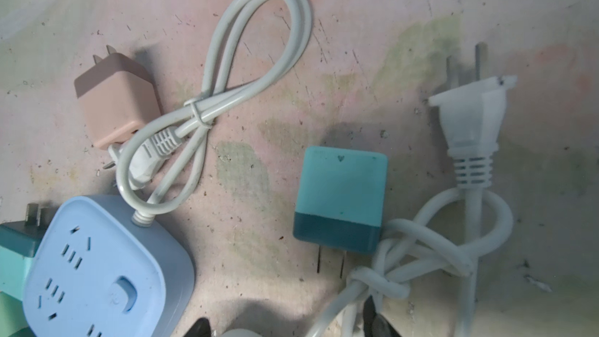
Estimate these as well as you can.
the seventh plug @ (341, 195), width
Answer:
Probably around 4.0 centimeters.
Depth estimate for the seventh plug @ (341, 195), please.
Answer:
The depth is 11.6 centimeters.
